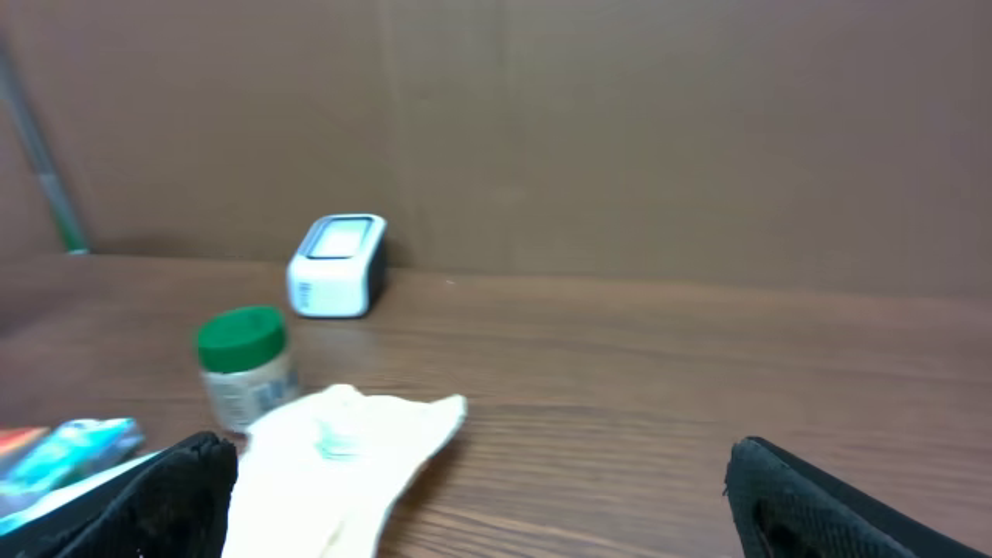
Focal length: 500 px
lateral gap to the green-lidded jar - Left by 187 millimetres
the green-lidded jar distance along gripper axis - 247 millimetres
